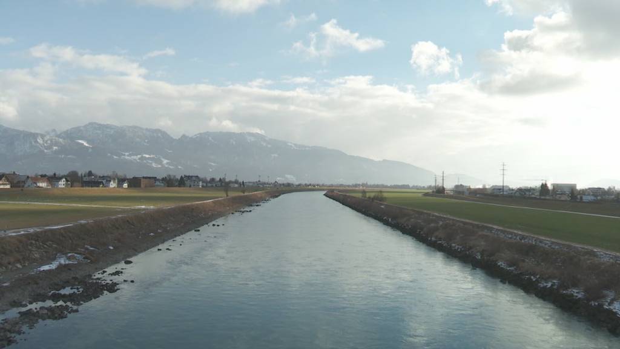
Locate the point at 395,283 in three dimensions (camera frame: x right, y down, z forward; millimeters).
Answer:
(5874, 7504, 29922)

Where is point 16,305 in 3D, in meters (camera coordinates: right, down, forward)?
(-15.52, 6.90, 22.92)

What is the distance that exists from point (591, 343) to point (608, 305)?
4.34 m

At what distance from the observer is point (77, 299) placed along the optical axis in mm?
24406

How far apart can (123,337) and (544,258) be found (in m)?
28.7

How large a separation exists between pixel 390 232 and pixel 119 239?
3672 cm

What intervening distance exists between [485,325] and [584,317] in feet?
20.1

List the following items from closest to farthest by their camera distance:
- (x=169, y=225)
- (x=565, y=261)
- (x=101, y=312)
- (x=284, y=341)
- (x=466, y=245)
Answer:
1. (x=284, y=341)
2. (x=101, y=312)
3. (x=565, y=261)
4. (x=466, y=245)
5. (x=169, y=225)

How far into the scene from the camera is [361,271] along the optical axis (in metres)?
33.5

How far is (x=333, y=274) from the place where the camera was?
1271 inches

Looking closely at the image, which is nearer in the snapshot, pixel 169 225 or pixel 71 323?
pixel 71 323

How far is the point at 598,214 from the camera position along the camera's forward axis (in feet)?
230

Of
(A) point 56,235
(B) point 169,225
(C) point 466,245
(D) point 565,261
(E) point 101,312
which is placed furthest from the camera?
(B) point 169,225

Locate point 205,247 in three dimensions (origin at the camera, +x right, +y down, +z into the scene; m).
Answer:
(-10.91, 7.62, 45.28)

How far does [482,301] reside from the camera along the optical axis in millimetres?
26078

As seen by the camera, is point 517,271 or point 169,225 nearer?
point 517,271

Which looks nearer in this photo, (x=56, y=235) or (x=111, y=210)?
(x=56, y=235)

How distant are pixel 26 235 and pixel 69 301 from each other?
508 inches

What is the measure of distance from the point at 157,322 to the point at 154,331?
1.46 m

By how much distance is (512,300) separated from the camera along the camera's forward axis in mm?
26406

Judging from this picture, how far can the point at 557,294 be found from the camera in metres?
26.8

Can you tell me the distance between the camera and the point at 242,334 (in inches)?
776

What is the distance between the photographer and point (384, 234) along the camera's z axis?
61.3 metres
